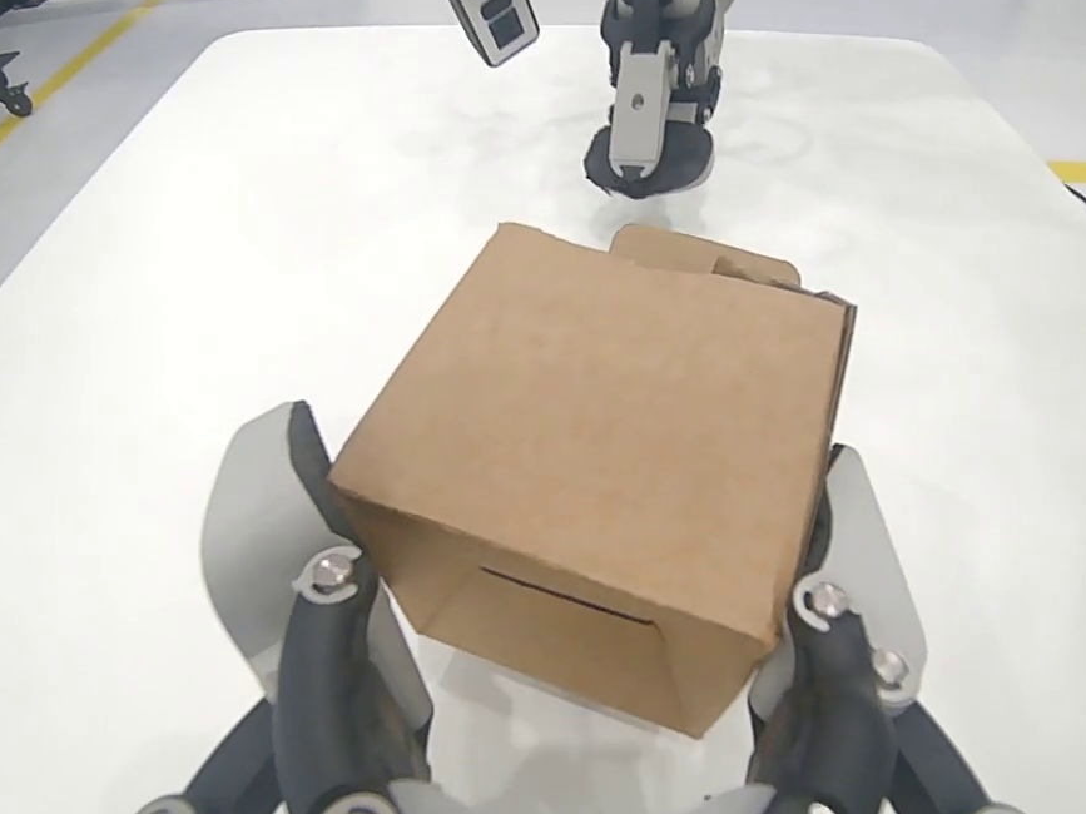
* **the carton at (593, 447) length estimate (centimeters):** 11
* **the carton at (593, 447) depth value (centimeters):** 10
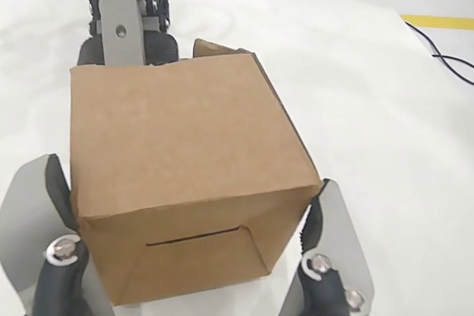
* **the carton at (173, 136) depth value (centimeters):** 11
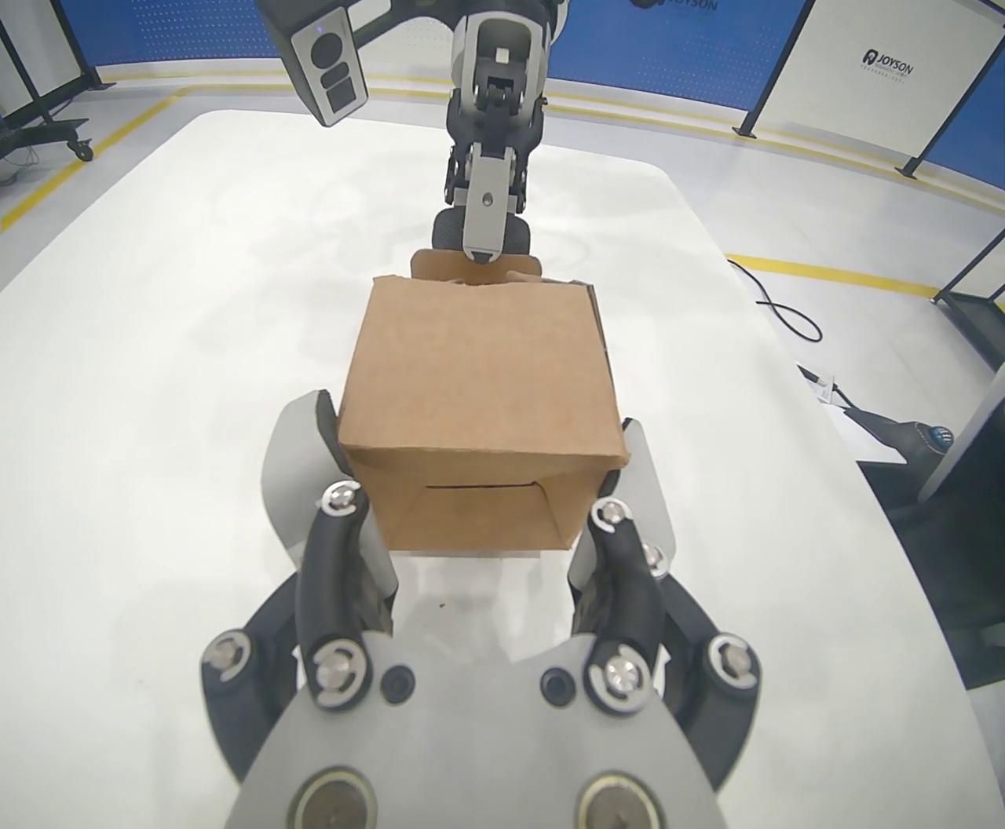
* **the carton at (479, 377) depth value (centimeters):** 12
